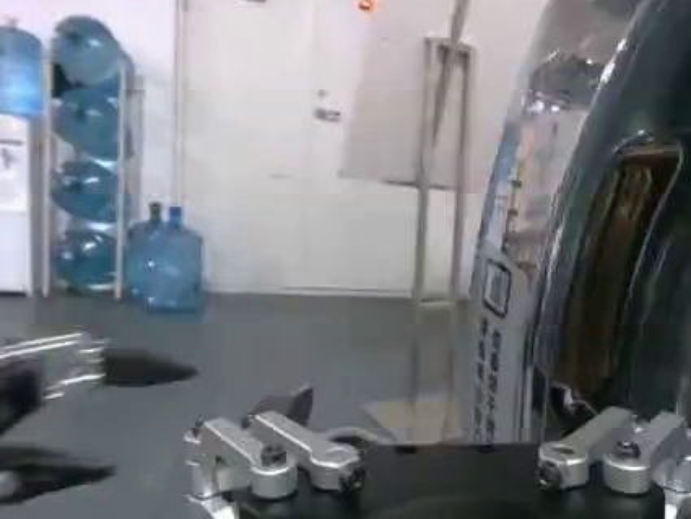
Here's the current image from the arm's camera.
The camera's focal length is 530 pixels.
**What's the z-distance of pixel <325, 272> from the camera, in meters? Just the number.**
3.381

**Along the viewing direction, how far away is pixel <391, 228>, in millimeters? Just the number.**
3385

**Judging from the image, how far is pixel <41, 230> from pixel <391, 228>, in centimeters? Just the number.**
189.9

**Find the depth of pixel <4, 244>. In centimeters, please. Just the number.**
278.9

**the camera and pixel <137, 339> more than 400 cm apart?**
No

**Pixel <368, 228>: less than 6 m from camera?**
Yes

